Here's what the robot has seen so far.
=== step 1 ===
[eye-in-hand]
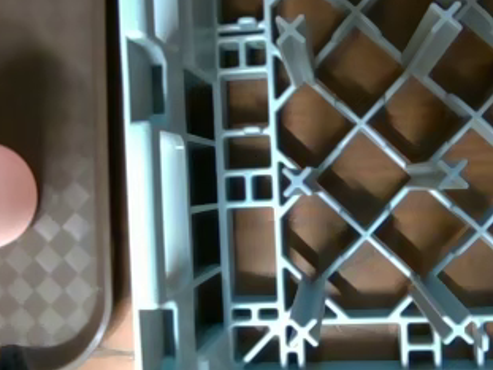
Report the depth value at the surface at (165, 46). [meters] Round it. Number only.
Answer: 0.20
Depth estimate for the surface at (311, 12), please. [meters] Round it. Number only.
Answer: 0.27
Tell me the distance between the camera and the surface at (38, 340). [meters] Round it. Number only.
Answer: 0.29
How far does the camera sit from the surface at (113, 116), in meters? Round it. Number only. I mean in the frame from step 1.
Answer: 0.29
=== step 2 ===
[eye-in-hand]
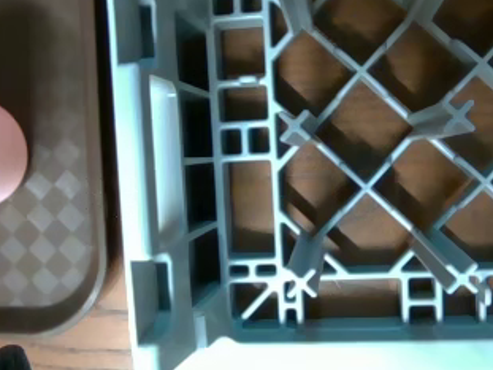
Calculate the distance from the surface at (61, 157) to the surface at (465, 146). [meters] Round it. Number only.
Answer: 0.21
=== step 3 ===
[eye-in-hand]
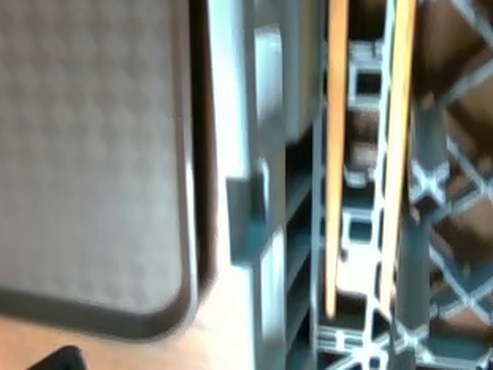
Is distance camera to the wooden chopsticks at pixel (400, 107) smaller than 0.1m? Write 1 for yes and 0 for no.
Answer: 0
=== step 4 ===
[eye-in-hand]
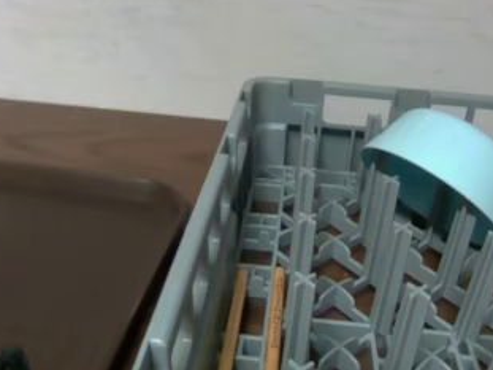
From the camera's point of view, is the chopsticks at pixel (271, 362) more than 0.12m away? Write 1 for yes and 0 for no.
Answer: 1
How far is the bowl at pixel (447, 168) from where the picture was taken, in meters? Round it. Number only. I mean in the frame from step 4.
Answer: 0.32
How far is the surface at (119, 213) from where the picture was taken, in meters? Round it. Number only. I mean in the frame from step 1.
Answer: 0.28
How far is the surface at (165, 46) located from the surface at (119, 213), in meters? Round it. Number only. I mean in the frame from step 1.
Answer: 0.11
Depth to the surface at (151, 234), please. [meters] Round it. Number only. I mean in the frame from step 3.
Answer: 0.29
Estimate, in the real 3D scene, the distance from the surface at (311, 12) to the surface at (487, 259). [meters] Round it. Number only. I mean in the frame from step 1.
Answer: 0.16
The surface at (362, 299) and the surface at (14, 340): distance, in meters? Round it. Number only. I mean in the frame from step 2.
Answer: 0.19
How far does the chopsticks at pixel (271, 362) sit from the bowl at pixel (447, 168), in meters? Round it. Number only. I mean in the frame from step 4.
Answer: 0.16
